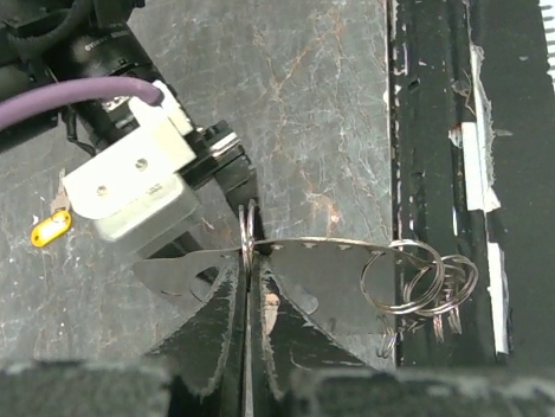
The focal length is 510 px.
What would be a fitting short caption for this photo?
Robotic grippers meet over a scuffed grey surface, with shiny metal items nearby.
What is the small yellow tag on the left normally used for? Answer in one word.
Labelling
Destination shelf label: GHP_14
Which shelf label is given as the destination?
The destination shelf label is GHP_14.
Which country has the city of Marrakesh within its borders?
Marrakesh is in Morocco.
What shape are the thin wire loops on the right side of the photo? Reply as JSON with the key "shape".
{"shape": "circle"}
Can you tell me which is farther away, the spot at pixel [484, 151] or the point at [51, 228]? Use a full sentence.
Between the spot at pixel [484, 151] and the point at [51, 228], the one lying at greater depth is the point at [51, 228].
